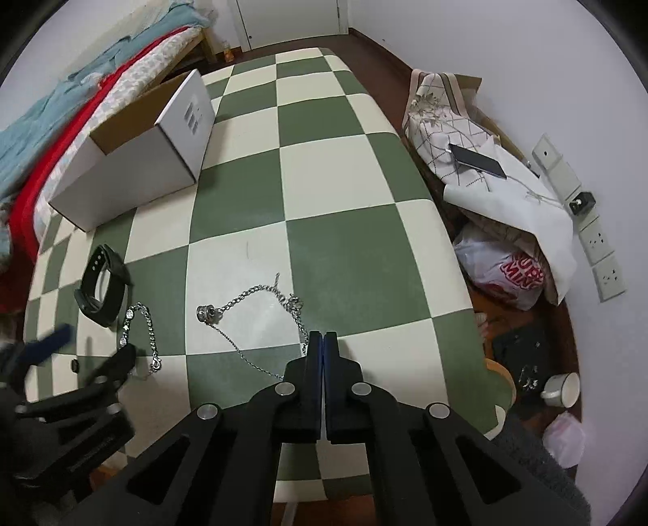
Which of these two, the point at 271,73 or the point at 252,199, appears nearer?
the point at 252,199

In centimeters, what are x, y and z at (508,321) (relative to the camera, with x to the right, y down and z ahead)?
(48.2, 12.0, 50.8)

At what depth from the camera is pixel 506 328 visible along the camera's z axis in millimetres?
502

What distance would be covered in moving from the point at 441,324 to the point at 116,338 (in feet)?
0.760

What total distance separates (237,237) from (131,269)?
104 mm

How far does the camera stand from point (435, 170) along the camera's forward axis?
524 millimetres

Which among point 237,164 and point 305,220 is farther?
point 237,164

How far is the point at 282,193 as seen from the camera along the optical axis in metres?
0.171

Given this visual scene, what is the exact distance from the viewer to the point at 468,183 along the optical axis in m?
0.460

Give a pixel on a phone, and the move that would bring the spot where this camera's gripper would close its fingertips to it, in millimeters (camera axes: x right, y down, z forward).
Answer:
(478,160), offset (370, -310, 334)

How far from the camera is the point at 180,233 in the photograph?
0.169m

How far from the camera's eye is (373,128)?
0.629ft

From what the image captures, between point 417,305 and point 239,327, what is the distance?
0.103 metres

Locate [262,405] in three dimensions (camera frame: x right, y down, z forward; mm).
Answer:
(-19, 41, 69)

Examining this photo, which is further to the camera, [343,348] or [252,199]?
[252,199]

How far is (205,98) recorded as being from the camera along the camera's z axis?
19.2 centimetres

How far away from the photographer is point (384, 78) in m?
0.994

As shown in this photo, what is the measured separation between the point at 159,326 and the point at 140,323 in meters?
0.021
